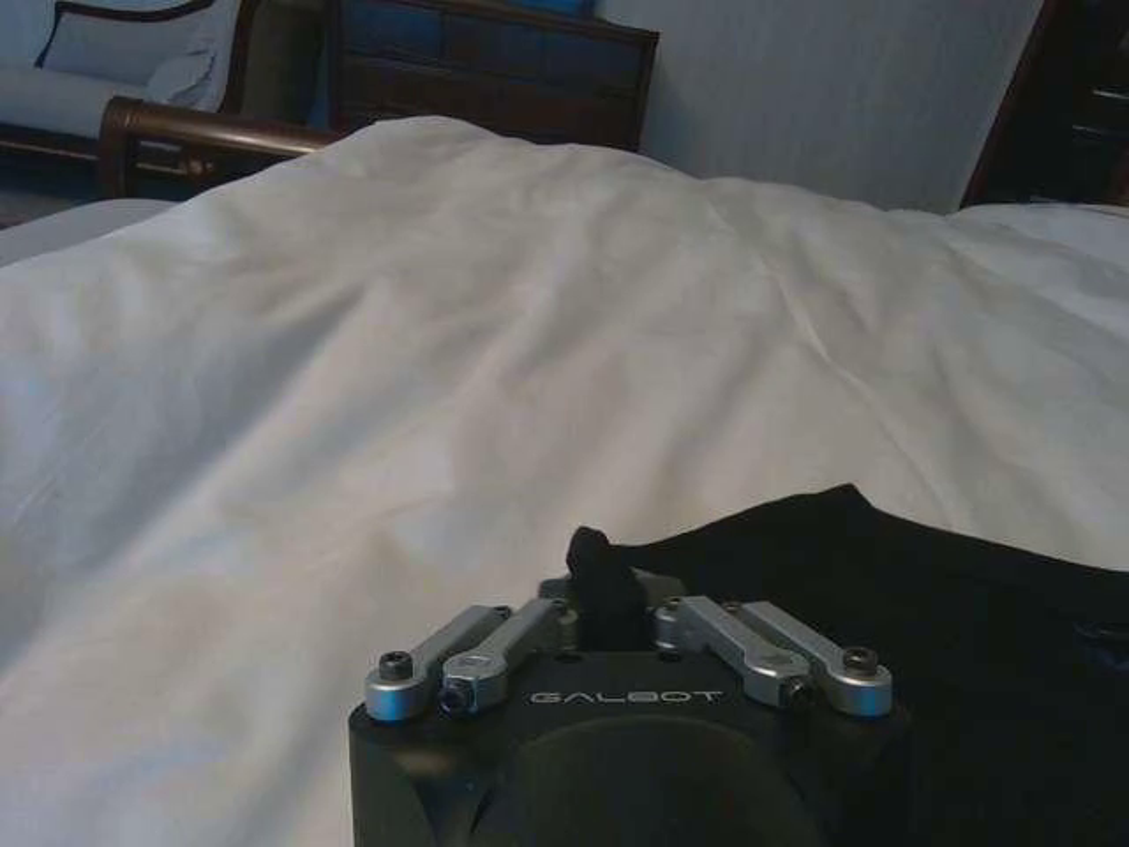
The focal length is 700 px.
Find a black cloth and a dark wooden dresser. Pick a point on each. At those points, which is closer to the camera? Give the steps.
Black cloth: at (1001, 639), depth ≈ 22.9 cm
Dark wooden dresser: at (500, 66), depth ≈ 244.7 cm
Comparison: 22.9 < 244.7
Closer: black cloth
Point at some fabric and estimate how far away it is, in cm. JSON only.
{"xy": [320, 406], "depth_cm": 31.2}
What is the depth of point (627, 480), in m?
0.288
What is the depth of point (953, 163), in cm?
308.5
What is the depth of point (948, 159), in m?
3.078
